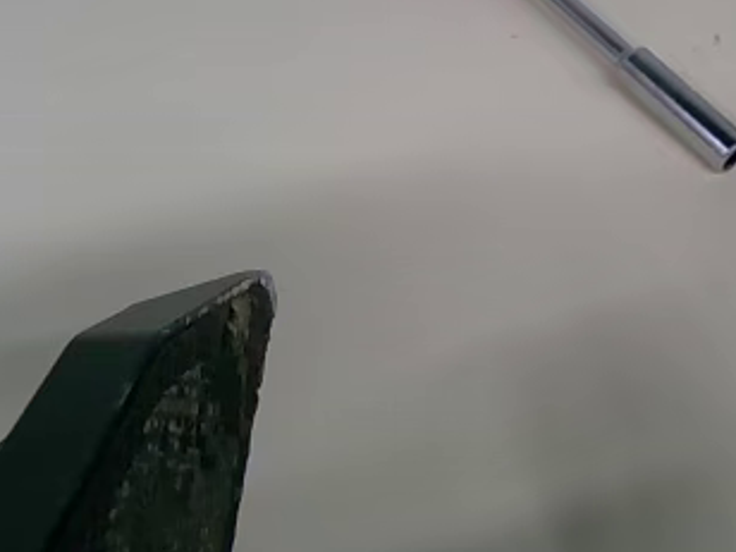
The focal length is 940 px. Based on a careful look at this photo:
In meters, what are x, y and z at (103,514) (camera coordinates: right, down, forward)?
(-0.017, 0.016, 0.066)

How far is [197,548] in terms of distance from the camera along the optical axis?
0.082 m

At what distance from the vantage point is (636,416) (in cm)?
13.7

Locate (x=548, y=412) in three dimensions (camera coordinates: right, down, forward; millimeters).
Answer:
(27, 20, 138)

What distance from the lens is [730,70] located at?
0.185m

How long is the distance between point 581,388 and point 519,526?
0.024 metres

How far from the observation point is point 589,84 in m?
0.181

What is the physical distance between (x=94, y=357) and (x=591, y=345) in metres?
0.088

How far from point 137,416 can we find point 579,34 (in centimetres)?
14.5

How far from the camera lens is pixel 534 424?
13.6 centimetres

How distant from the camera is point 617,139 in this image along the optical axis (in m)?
0.173

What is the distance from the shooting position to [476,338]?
143 mm

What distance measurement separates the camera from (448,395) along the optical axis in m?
0.138

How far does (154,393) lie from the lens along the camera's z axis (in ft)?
0.243

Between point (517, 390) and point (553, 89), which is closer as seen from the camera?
point (517, 390)

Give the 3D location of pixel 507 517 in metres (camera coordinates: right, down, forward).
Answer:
(0.019, 0.033, 0.129)

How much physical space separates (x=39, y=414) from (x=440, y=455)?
7.2cm

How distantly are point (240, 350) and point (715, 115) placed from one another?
4.47 inches

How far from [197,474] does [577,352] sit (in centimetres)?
7.7
